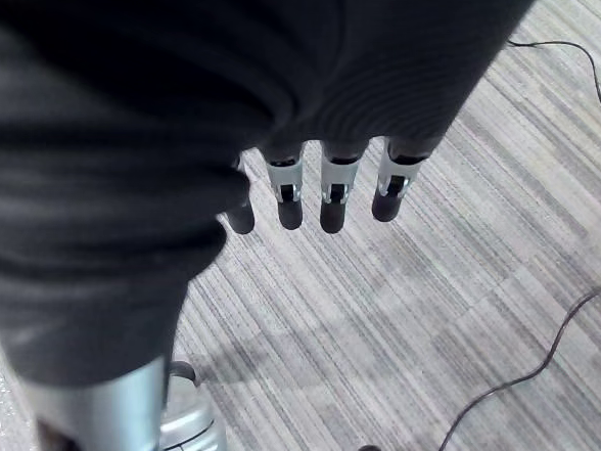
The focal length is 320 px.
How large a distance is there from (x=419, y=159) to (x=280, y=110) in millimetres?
83

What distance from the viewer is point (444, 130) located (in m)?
0.10

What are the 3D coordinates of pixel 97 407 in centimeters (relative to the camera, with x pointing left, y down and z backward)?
(4.2, 3.7, -6.4)

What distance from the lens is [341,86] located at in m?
0.07

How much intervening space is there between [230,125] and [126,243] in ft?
0.09

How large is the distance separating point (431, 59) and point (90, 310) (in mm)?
77

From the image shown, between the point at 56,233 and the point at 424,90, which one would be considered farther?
the point at 424,90

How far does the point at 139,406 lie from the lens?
0.07 metres

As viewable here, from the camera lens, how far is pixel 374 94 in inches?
2.89

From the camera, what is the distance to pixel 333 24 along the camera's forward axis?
5.4 centimetres

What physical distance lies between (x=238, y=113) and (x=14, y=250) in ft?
0.14

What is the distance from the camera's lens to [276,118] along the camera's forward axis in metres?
0.07

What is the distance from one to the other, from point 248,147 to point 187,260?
0.03 meters

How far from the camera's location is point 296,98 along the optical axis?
66 mm

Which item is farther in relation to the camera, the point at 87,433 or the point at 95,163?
the point at 87,433

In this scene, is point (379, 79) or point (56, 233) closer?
point (56, 233)

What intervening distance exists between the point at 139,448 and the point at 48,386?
33 millimetres

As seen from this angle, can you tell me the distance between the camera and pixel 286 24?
0.05 m

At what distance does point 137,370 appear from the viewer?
0.213ft

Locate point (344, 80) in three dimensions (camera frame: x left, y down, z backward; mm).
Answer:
(-9, -29, -68)

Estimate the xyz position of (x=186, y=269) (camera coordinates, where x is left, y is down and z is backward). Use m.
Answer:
(0.022, 0.009, -0.062)
